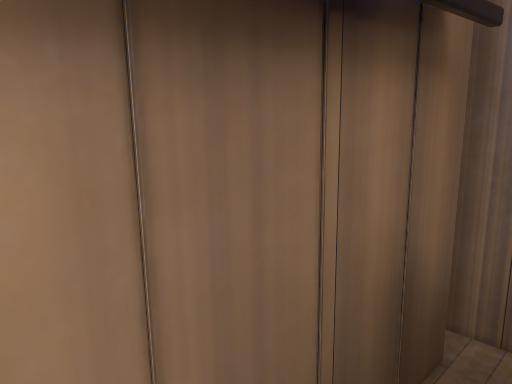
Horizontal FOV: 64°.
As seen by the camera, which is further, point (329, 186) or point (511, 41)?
point (511, 41)

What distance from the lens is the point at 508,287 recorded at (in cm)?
170.0

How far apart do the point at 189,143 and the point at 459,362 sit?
159.3 centimetres

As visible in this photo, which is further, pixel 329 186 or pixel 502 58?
pixel 502 58

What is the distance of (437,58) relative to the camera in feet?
4.078

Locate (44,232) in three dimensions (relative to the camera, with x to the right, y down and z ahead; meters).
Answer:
(-0.260, 0.050, 0.506)

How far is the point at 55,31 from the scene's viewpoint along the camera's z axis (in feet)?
1.586

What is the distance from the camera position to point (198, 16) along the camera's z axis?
620 millimetres

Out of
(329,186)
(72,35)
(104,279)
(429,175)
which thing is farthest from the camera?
(429,175)

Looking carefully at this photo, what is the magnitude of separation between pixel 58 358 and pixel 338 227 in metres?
0.649

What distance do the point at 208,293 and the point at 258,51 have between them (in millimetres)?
431

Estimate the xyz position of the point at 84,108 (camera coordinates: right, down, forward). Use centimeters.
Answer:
(-21.7, -10.6, 52.0)

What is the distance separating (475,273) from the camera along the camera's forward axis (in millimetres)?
1784

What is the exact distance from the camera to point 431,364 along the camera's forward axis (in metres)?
1.593

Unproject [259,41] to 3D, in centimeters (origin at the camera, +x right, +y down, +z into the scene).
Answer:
(0.6, -26.2, 71.6)

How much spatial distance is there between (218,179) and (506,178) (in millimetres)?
1425

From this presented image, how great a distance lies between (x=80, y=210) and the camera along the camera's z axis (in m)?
0.534

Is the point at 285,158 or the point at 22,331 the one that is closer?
the point at 22,331

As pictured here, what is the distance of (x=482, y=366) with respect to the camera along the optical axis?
5.410ft

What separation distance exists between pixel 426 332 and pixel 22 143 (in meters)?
1.479

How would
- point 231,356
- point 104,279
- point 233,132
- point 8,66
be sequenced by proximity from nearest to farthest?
1. point 8,66
2. point 104,279
3. point 233,132
4. point 231,356

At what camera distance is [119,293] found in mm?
591

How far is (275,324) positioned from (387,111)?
61.1cm
